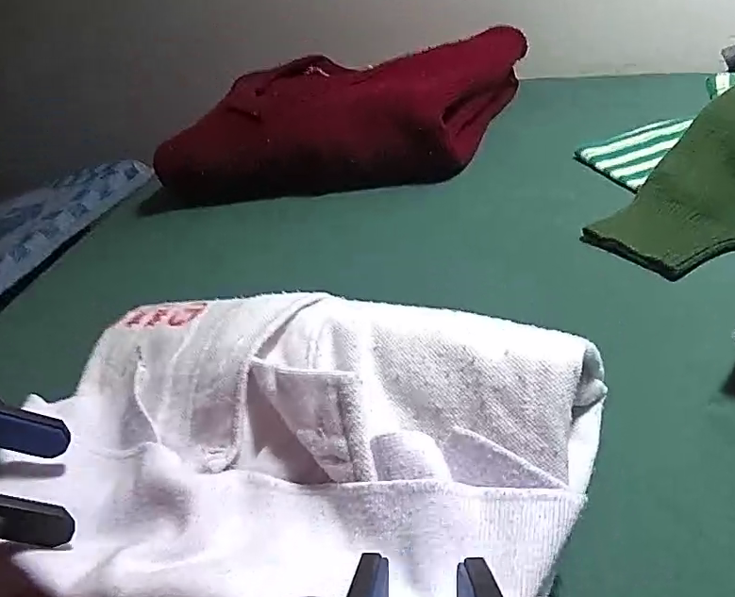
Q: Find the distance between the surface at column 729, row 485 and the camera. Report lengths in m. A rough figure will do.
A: 0.22 metres
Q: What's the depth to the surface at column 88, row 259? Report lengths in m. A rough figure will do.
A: 0.57 metres
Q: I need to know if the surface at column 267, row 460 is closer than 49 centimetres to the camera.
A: yep
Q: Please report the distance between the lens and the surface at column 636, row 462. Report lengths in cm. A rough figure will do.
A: 24 centimetres
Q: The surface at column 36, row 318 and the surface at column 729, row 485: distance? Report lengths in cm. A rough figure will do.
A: 49 centimetres
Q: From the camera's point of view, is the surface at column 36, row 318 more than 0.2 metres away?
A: yep
